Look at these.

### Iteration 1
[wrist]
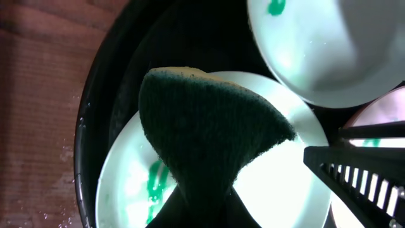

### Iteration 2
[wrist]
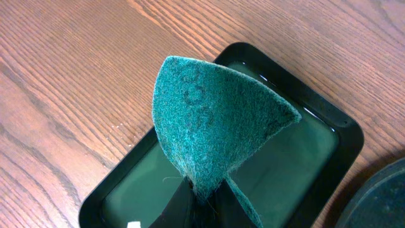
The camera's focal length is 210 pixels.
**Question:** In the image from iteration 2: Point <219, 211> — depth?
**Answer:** 0.064 meters

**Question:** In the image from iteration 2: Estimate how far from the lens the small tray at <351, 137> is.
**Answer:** 0.234 meters

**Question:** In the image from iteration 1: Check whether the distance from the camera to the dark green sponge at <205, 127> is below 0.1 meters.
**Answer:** yes

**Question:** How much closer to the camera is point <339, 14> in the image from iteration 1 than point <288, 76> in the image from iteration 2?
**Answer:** 0.071 meters

